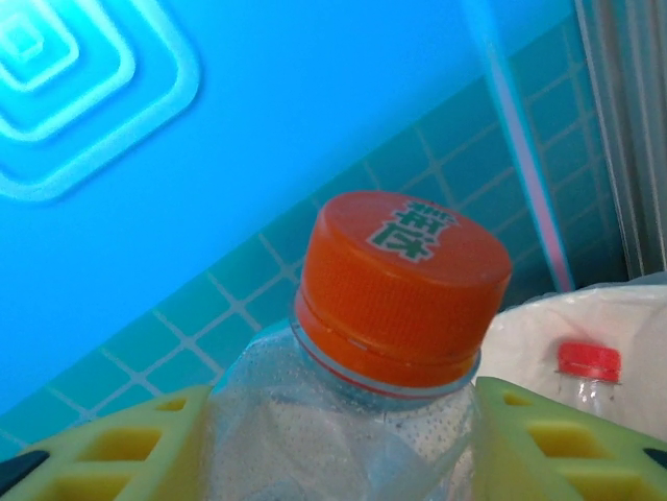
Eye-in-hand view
Query: Does the orange cap seen at (x=401, y=287) appear to the left or to the right of the red-capped bottle in the frame?
A. left
B. right
Result: A.
Query: Moving the orange cap seen at (x=401, y=287) so it sits at the red-capped bottle: farther from the camera, or closer to the camera?
A. farther
B. closer
Result: A.
Query: If the orange cap seen at (x=401, y=287) is your reference, is the red-capped bottle up or down in this image?
A. down
B. up
Result: A.
